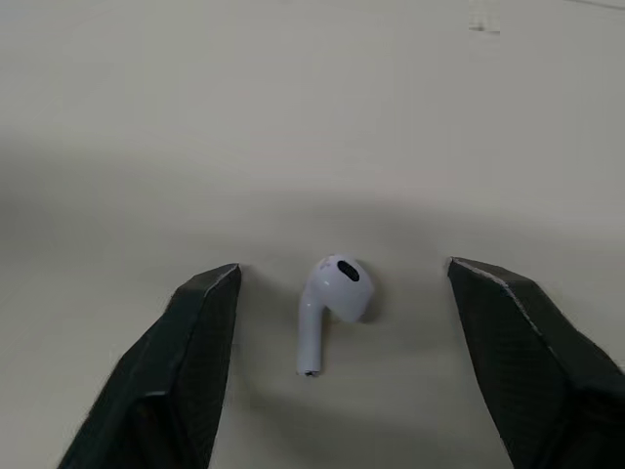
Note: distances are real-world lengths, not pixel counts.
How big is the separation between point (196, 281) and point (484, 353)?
0.065 meters

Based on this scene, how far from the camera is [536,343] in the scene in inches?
2.52

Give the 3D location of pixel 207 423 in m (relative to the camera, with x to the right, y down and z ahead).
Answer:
(-0.020, 0.035, 0.071)

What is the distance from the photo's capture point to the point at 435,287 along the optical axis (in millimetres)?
105

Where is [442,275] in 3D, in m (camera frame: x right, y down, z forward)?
(0.036, 0.011, 0.106)

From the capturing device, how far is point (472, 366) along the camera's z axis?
9.5 cm

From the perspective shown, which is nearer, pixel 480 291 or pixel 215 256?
pixel 480 291

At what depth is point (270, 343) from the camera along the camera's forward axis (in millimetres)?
101

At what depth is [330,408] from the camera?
0.094 m

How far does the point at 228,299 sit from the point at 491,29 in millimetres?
139

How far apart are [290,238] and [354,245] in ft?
0.062

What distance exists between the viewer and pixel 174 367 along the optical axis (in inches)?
2.41

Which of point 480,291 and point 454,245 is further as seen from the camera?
point 454,245

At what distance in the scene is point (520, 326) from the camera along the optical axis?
0.068 meters

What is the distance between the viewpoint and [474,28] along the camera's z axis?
0.476 ft

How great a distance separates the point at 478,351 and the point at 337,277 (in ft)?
0.122

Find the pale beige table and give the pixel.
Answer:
[195,117]
